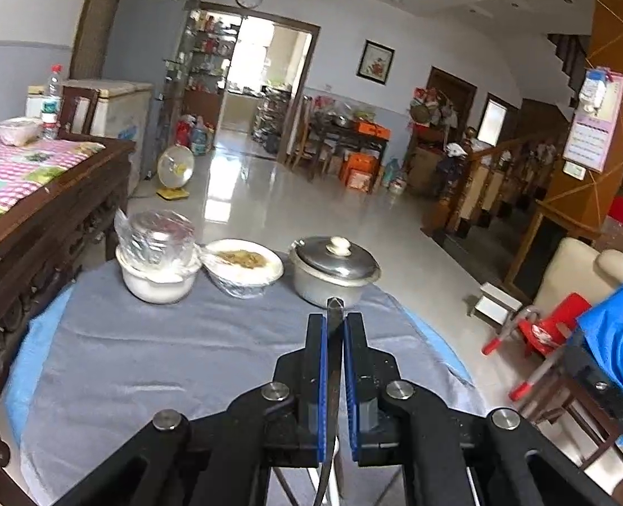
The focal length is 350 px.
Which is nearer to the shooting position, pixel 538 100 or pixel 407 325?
pixel 407 325

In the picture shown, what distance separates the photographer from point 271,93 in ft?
15.22

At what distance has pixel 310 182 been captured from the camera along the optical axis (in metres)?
4.20

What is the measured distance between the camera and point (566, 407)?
4.088 ft

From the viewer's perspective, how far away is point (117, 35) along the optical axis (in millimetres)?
2179

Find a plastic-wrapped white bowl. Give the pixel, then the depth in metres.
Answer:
[156,265], 0.596 metres

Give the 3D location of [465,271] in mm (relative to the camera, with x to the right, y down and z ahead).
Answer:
(1356, 174, 2843)

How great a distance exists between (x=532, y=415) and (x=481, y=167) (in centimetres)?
265.4

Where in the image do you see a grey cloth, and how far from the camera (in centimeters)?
(150, 372), 49.2 centimeters

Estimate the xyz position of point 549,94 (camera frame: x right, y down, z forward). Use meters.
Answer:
(3.972, -2.625, 4.309)

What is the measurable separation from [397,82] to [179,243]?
495.2cm

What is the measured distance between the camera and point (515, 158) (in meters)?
3.16

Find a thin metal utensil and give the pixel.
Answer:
[329, 417]

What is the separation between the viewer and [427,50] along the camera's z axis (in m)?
4.39

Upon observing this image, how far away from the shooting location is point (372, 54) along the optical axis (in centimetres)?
433.3

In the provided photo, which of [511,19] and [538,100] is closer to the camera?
[511,19]

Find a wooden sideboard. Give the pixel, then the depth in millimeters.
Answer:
[60,194], 519 millimeters

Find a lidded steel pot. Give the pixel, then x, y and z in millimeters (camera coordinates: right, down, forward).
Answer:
(334, 271), at (51, 40, 751)

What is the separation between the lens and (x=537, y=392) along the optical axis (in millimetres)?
1470

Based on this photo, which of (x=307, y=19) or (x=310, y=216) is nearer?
(x=310, y=216)

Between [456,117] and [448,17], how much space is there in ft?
5.58

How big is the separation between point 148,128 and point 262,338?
2.58 meters
